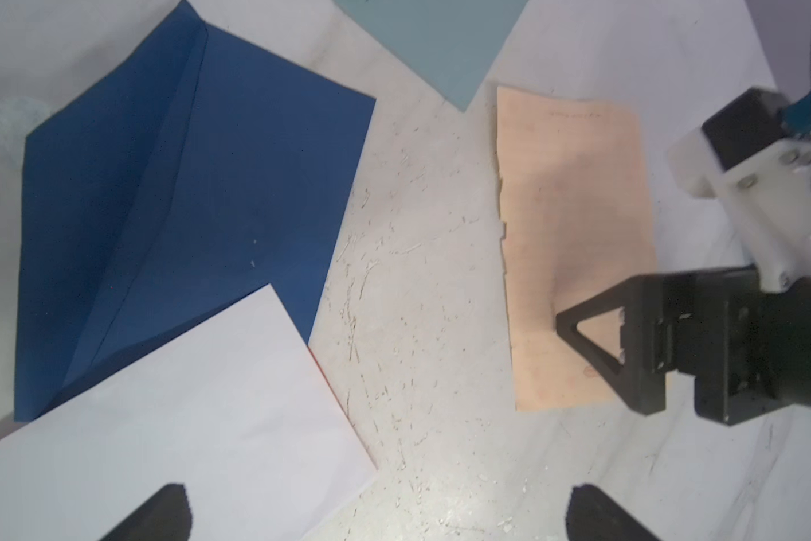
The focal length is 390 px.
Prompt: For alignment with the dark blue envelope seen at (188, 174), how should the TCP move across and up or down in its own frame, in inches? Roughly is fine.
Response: left 4 inches, up 2 inches

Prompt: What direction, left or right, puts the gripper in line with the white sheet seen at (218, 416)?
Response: left

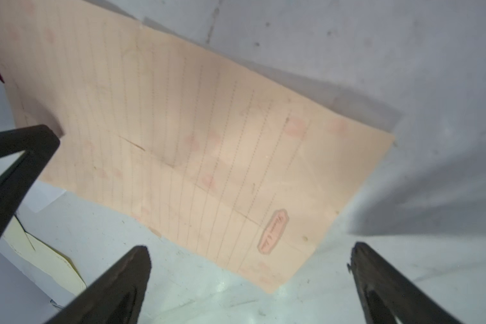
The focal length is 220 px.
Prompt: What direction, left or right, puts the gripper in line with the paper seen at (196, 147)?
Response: left

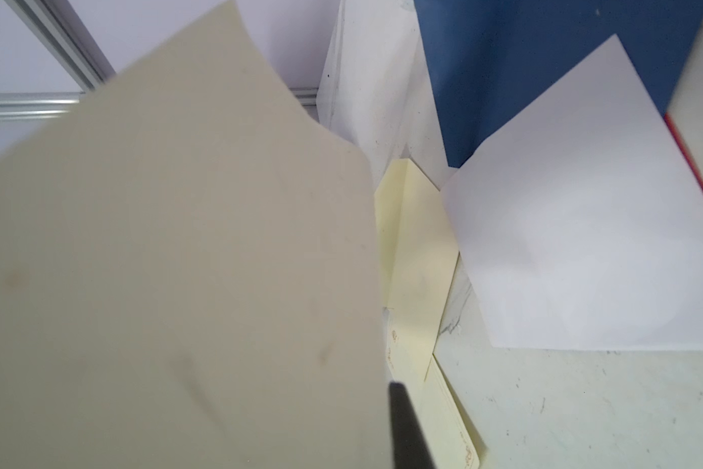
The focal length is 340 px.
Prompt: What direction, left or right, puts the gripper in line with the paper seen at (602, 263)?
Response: right

